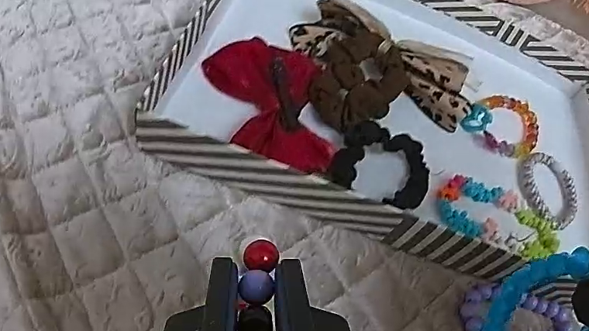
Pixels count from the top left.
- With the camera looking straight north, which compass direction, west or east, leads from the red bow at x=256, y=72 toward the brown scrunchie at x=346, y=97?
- east
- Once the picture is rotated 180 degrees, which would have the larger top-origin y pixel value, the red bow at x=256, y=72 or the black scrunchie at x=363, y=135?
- the red bow
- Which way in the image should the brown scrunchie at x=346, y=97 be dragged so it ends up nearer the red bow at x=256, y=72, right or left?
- left
